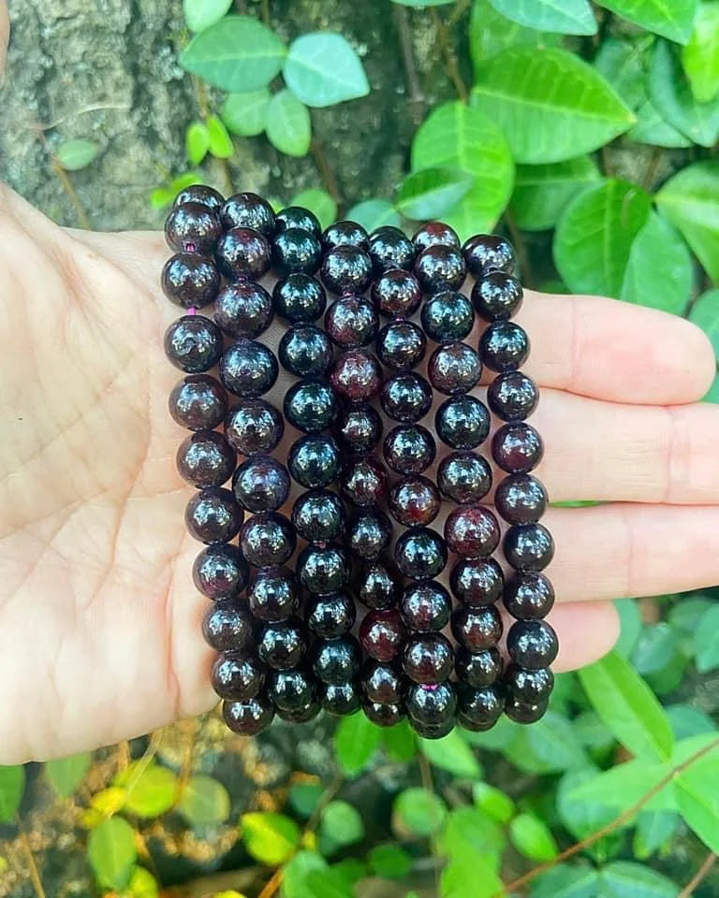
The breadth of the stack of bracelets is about 52 mm.
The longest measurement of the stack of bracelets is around 80 mm.
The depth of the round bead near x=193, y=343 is 199 mm.
